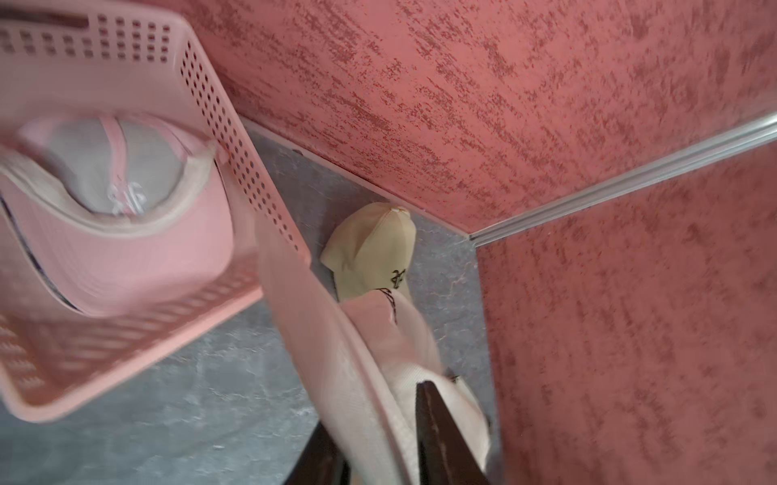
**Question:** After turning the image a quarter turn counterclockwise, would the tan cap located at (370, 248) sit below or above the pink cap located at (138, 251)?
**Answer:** Above.

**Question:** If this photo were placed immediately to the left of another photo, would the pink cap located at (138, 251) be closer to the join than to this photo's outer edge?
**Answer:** No.

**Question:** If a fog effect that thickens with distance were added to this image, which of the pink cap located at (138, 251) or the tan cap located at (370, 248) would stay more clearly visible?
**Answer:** The pink cap.

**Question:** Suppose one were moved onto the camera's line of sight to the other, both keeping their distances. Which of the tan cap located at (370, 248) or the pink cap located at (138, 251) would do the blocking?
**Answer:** The pink cap.

